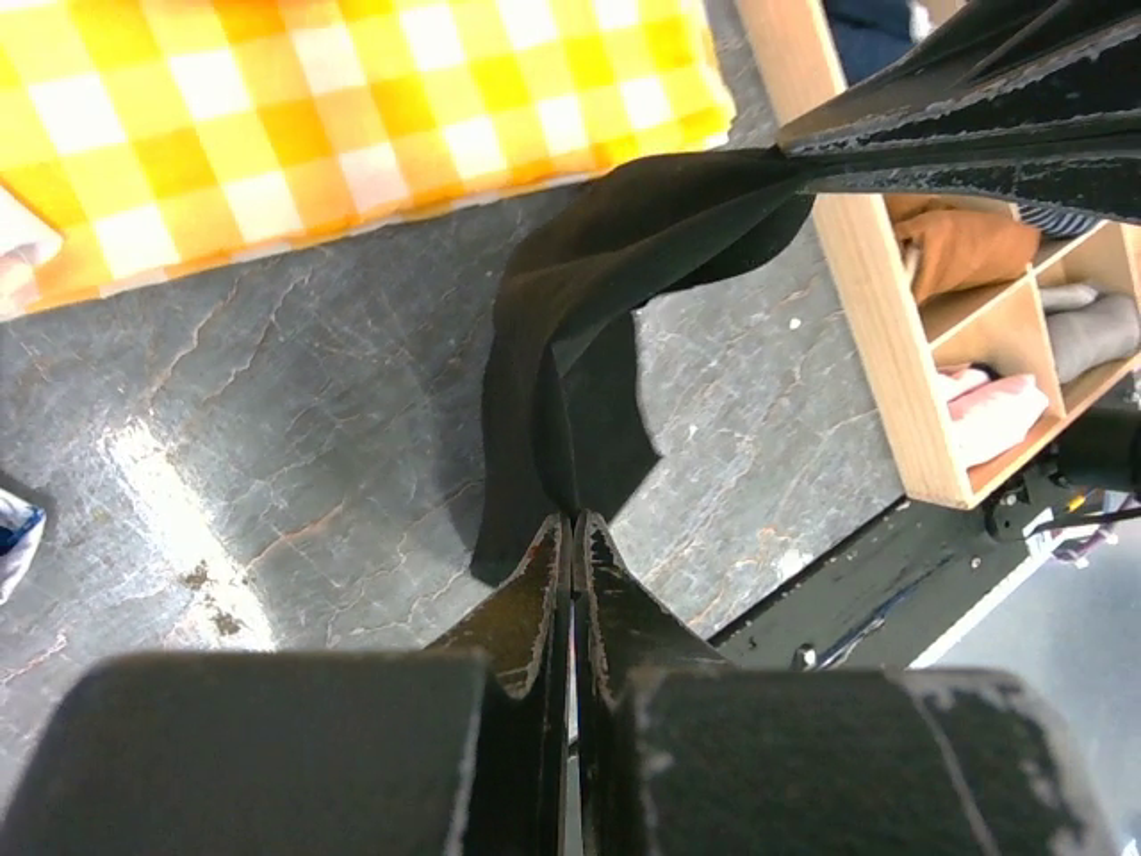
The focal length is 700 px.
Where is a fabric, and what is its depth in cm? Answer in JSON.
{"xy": [1095, 334], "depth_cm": 49.1}
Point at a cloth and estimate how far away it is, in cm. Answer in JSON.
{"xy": [197, 134], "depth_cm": 28.4}
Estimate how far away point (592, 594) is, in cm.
9.3
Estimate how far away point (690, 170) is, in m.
0.167
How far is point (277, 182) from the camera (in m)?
0.297
